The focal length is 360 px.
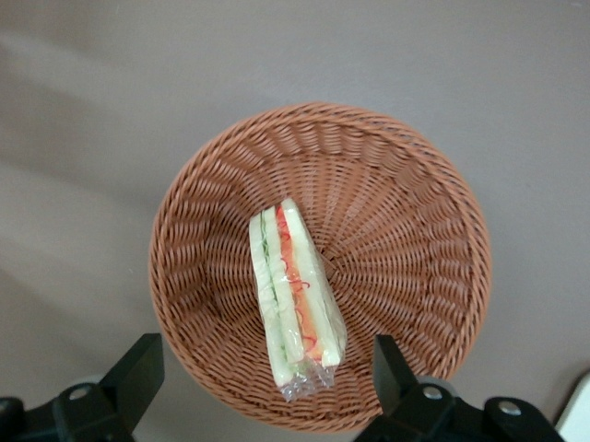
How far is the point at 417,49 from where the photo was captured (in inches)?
12.72

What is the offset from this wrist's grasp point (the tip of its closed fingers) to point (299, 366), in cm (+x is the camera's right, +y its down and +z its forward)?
(1.3, 4.2, 7.6)

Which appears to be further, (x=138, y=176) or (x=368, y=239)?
(x=138, y=176)

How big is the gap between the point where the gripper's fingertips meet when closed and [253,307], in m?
0.193

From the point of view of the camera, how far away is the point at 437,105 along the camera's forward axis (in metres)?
0.329

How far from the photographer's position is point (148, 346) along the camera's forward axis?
0.134 meters

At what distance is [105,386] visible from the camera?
0.113 m

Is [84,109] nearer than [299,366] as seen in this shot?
No

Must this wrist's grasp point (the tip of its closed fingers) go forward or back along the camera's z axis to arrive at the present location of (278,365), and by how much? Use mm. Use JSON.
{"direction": "forward", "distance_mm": 79}

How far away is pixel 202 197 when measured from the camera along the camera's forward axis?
0.317 m

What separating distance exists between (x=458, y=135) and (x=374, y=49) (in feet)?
0.365

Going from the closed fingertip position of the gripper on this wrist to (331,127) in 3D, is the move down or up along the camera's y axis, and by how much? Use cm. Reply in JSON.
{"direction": "up", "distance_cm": 13.3}

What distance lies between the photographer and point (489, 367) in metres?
0.365

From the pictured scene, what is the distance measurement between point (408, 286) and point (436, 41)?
0.226m

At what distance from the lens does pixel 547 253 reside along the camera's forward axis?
0.344m

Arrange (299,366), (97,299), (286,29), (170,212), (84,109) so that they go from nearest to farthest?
(299,366) → (170,212) → (286,29) → (84,109) → (97,299)

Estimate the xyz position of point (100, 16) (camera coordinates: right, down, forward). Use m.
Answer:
(-0.186, -0.198, 0.335)

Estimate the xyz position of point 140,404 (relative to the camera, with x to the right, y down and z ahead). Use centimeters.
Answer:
(-5.6, 6.4, 12.7)

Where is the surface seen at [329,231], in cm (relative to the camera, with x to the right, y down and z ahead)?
(3.0, 0.5, 33.8)

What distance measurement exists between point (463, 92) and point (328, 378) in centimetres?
27.5

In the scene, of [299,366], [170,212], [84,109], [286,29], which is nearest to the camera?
[299,366]

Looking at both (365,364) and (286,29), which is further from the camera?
(365,364)

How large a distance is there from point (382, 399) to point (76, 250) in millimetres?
359

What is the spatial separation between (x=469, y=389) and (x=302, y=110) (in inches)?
12.89

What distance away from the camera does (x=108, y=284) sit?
0.377 m

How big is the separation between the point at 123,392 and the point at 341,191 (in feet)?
0.829

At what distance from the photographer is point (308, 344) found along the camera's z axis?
244 mm
